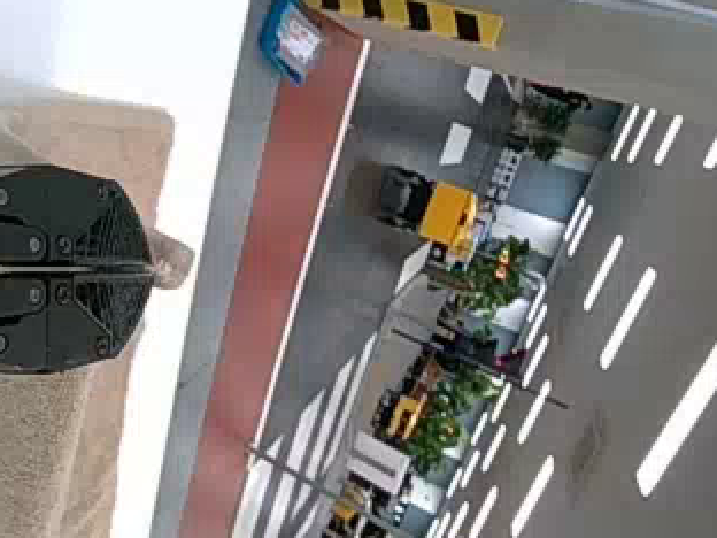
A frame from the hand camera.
Q: Looking at this photo, is point (368, 33) or point (612, 463) farther from where the picture was taken?
A: point (612, 463)
Q: Depth to point (81, 42), please.
A: approx. 0.31 m
Q: What's the camera's distance to point (194, 433)?
A: approx. 2.57 m
Q: How far is point (224, 426) from me, looking through this camera?
A: approx. 2.95 m
Q: Is point (541, 472) nearer to the point the photo was taken from than point (667, 21)? (Y/N)
A: N
Q: How much distance lies between point (194, 433) and point (368, 33), point to point?
A: approx. 2.23 m
Q: Find the real distance, not the image one, between point (541, 472) and point (224, 426).
A: approx. 5.26 m
